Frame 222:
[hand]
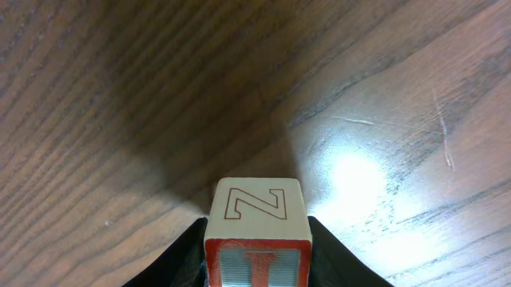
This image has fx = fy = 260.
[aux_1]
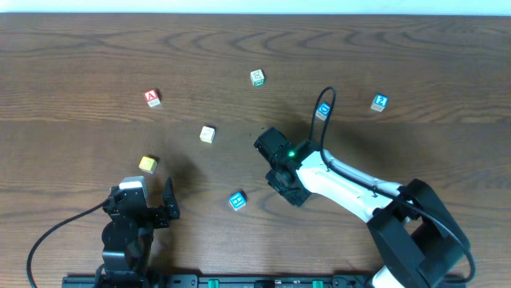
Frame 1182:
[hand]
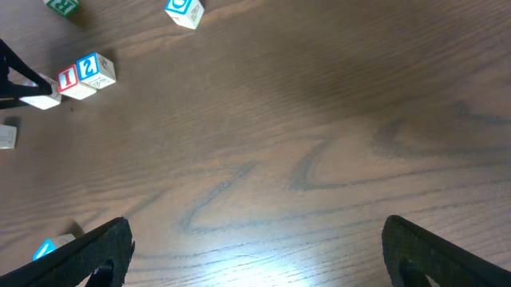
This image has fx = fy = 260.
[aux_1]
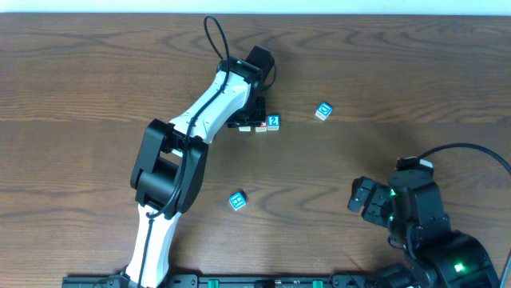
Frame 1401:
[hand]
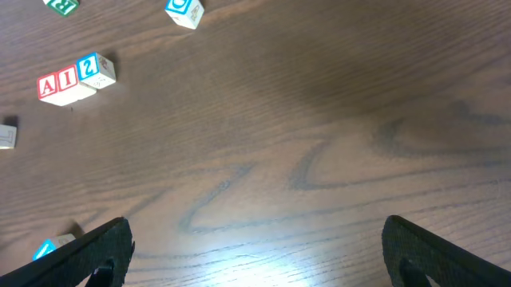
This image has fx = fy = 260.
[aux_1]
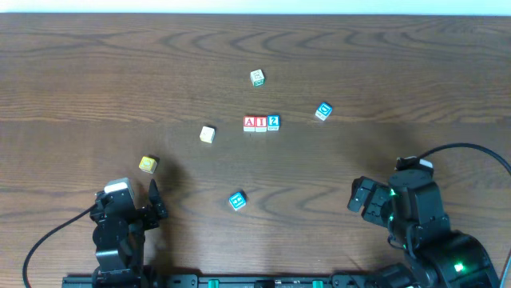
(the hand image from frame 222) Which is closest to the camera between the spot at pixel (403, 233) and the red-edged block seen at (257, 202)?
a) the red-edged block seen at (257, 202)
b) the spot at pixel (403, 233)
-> a
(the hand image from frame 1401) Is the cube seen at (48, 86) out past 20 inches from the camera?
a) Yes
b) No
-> b
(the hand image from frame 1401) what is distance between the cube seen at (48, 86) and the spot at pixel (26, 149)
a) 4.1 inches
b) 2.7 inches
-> a
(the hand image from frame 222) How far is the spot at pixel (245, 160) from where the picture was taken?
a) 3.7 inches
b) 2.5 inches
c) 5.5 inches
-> a
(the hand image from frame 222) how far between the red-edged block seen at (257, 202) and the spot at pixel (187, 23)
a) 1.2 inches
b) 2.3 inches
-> b
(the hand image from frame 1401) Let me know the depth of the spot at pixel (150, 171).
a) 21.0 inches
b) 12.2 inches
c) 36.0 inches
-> b
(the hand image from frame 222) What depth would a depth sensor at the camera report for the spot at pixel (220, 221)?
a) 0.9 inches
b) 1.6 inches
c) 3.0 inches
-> c
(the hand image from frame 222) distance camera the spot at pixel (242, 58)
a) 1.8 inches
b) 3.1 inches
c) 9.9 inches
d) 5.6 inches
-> b
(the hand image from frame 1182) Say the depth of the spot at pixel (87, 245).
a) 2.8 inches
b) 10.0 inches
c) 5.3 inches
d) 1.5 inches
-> a
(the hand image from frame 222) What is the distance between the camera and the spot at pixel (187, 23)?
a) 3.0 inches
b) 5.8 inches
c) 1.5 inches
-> a
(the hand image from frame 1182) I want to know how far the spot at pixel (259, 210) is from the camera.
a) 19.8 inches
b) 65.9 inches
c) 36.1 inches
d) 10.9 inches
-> d
